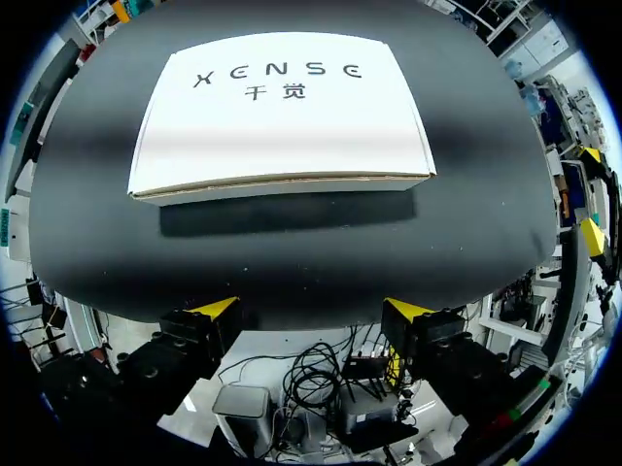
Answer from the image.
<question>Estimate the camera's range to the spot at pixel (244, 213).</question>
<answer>about 134 mm</answer>
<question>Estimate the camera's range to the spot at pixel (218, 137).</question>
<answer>about 99 mm</answer>
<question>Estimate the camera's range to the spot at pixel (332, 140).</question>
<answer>about 105 mm</answer>
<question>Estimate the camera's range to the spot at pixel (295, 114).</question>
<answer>about 104 mm</answer>
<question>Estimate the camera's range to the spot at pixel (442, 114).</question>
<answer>about 162 mm</answer>
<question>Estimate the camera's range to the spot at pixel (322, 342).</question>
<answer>about 773 mm</answer>
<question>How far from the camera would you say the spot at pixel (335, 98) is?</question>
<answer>about 107 mm</answer>
